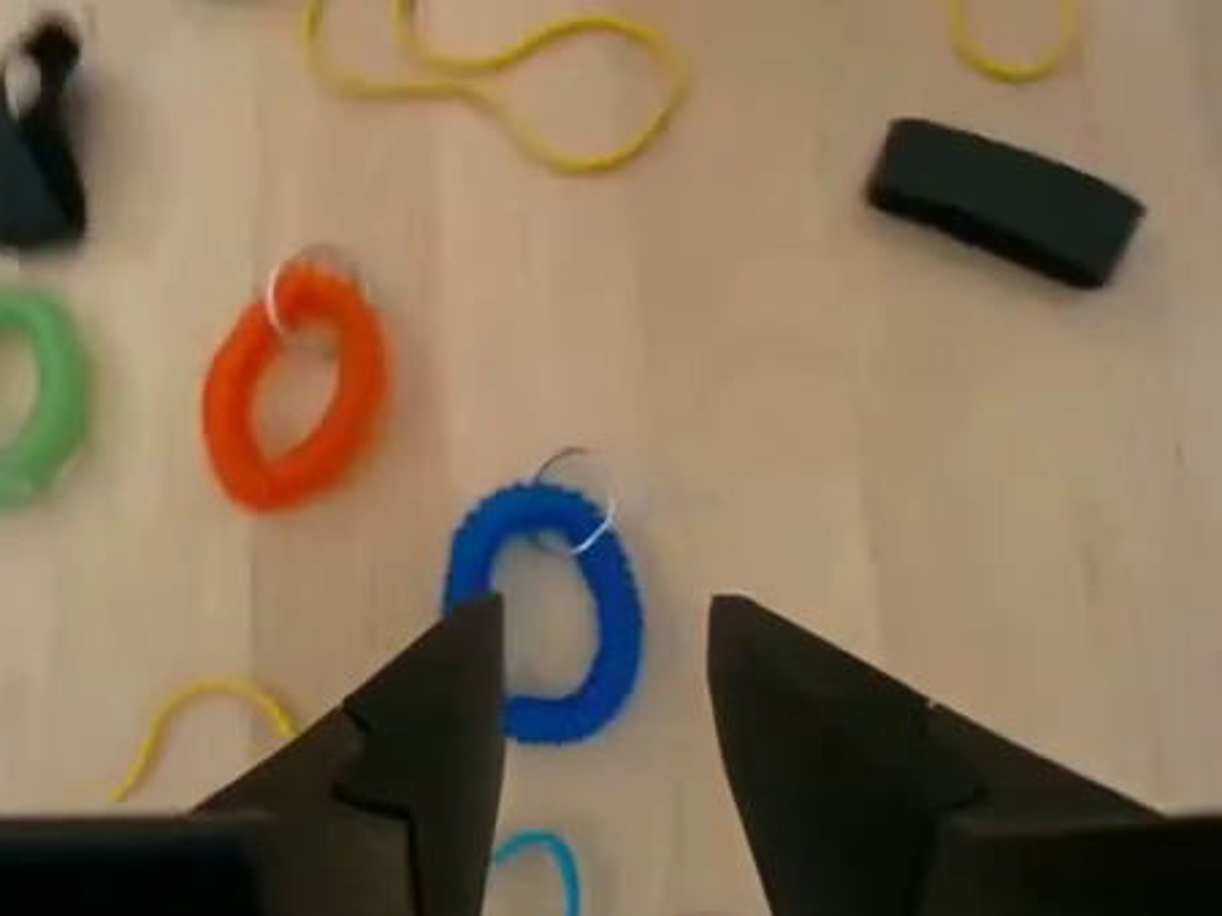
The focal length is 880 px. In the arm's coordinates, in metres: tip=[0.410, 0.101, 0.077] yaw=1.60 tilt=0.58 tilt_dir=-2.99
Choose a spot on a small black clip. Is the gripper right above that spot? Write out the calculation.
Small black clip: pixel (17, 172)
Spot straight below the gripper: (615, 651)
Offset right in the picture ≈ -0.140 m
Offset up in the picture ≈ 0.112 m
Picture right, in the arm's axes = (cos(yaw), sin(yaw)) = (cos(1.60), sin(1.60)) = (-0.029, 1.000)
Picture up, in the arm's axes = (-sin(yaw), cos(yaw)) = (-1.000, -0.029)
Move = offset right × picture right + offset up × picture up = -0.140 × (-0.029, 1.000) + 0.112 × (-1.000, -0.029) = (-0.108, -0.143) m
Target = tip + move = (0.410, 0.101) + (-0.108, -0.143) = (0.302, -0.042) m
Length of the move = √((-0.108)² + (-0.143)²) = 0.179 m
Lined up (within 0.02 m)? 0.179 ≥ 0.02, so no
